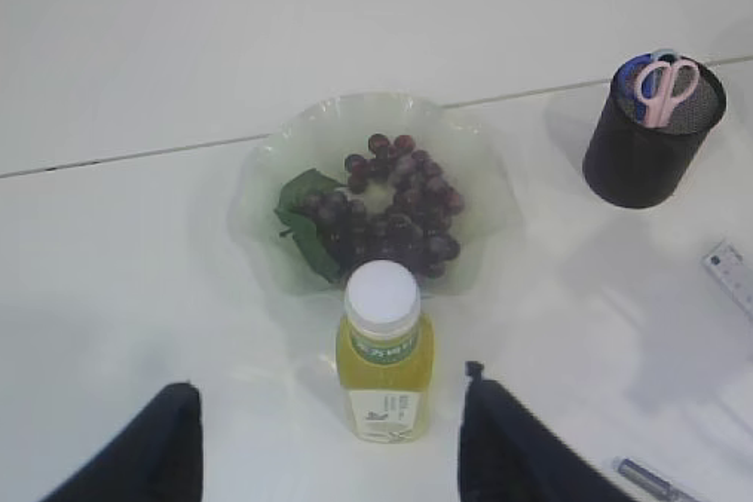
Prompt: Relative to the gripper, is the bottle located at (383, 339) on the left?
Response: No.

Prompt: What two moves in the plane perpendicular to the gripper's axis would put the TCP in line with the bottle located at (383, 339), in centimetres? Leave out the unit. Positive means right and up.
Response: (3.2, -11.8)

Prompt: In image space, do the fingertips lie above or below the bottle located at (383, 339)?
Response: Below.

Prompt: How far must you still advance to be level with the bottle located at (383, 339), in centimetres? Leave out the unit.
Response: 24.9

